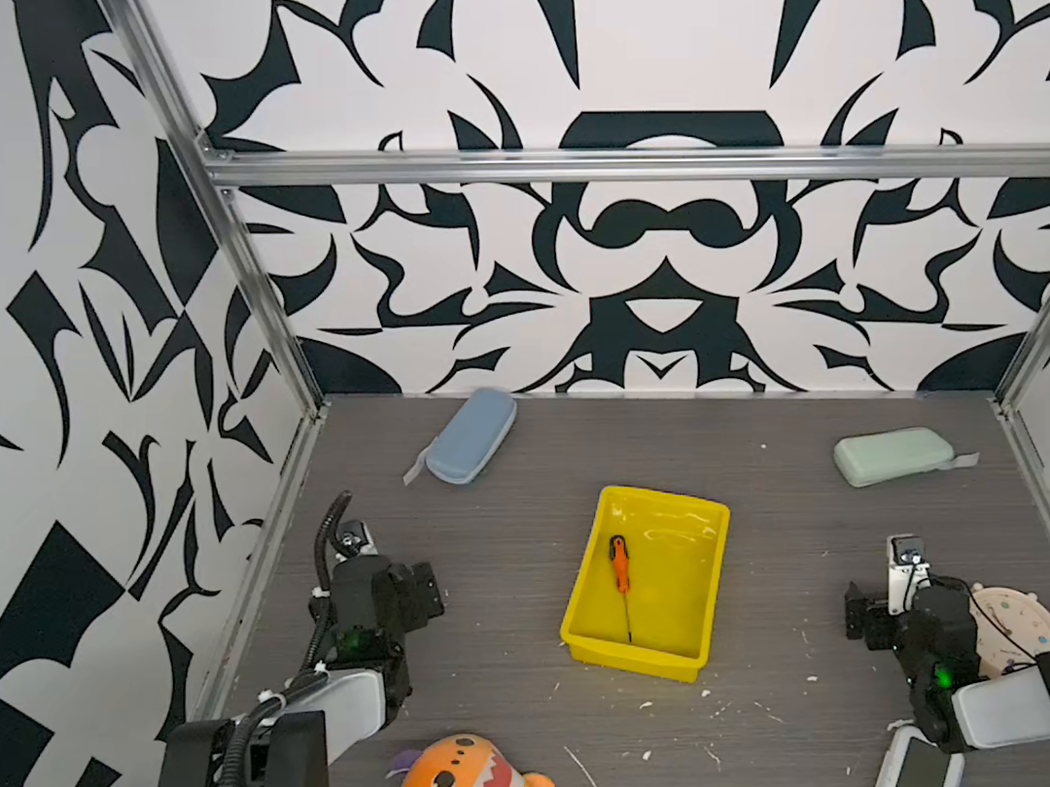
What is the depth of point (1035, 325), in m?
1.162
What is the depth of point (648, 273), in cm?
110.5
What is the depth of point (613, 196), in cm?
101.7
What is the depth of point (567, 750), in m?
0.867
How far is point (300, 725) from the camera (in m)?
0.471
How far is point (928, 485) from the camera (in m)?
1.125
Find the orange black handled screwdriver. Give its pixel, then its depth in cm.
(618, 546), 102.1 cm
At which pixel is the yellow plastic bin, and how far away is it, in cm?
(677, 546), 104.7 cm
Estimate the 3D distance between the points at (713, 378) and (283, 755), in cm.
95.2
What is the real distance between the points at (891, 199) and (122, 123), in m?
0.947
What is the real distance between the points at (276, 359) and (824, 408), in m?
0.902
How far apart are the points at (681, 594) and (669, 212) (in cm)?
53.1
